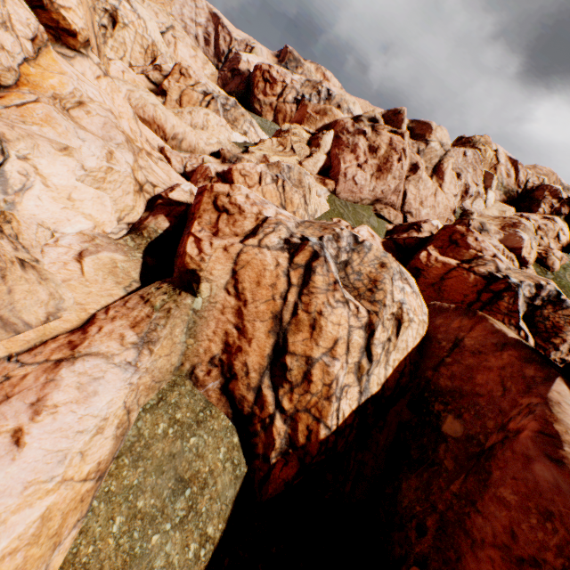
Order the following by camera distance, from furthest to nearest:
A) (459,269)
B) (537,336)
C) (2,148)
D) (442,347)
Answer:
1. (459,269)
2. (537,336)
3. (442,347)
4. (2,148)

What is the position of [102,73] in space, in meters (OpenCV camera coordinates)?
(-10.07, -11.69, 15.75)

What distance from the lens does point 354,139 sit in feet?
77.0

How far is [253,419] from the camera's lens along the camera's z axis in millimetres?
9867

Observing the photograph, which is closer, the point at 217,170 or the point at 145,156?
the point at 145,156

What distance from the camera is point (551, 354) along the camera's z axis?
13.7 m

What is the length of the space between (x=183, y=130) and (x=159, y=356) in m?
16.4

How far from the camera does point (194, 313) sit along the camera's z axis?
10.3 m

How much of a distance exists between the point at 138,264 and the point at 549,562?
1432 centimetres

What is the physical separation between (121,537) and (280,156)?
22367 mm

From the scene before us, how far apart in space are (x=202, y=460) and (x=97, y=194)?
10724mm

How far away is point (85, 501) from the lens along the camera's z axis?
689cm

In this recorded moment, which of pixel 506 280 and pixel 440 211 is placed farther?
pixel 440 211

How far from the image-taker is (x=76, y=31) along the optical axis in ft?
45.4

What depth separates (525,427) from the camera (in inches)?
306

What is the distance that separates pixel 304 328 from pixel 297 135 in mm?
19462

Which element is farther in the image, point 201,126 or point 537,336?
point 201,126

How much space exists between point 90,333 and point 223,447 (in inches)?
221

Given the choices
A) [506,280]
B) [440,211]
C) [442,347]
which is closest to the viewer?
[442,347]

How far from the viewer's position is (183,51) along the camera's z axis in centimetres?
5969

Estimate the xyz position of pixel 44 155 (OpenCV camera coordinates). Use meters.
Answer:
(-8.46, -4.55, 10.01)

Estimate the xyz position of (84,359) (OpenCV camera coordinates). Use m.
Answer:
(-5.67, 2.10, 8.04)

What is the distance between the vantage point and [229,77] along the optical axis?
3024 inches
